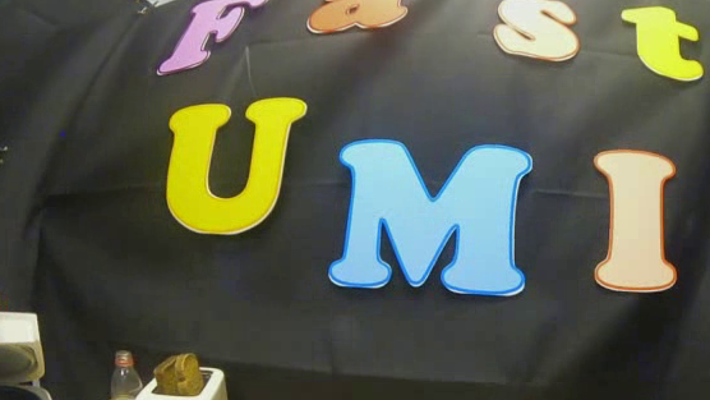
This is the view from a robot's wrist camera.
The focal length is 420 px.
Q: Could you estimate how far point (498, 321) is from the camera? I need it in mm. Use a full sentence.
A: The z-distance from the camera to point (498, 321) is 656 mm.
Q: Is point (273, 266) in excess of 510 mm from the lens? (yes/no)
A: yes
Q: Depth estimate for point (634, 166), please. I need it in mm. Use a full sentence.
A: The distance from the camera to point (634, 166) is 671 mm.
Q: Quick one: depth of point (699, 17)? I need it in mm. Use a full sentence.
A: Point (699, 17) sits 753 mm from the camera.
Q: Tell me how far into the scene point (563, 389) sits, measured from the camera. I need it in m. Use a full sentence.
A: Point (563, 389) appears at a camera distance of 0.579 m.
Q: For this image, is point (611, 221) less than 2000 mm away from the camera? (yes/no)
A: yes
